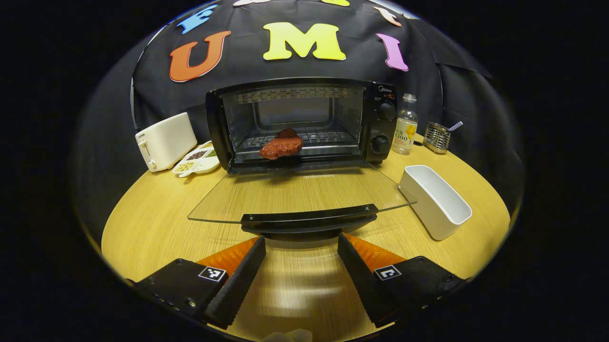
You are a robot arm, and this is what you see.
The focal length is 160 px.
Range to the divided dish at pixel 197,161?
The camera is 0.333 m from the divided dish at pixel 197,161.
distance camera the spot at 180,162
I'd say 0.330 m.
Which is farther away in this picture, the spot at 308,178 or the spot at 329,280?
The more distant is the spot at 308,178.
